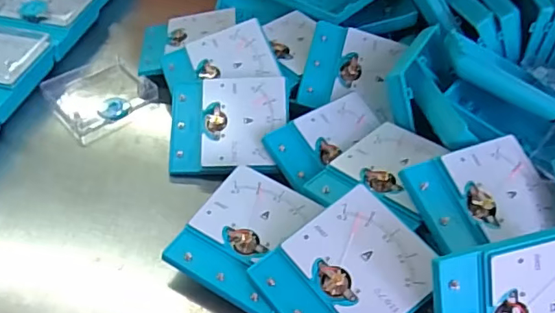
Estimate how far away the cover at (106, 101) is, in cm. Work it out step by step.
Opposite edges: (62, 123), (149, 79)
Physical span ≈ 10.7 cm
Span in the image = sqrt((149 - 62)^2 + (123 - 79)^2) = 97 px
Focal length ≈ 490 px
Depth = focal length * physical span / span in the image = 490 * 10.7 / 97 = 54.1 cm
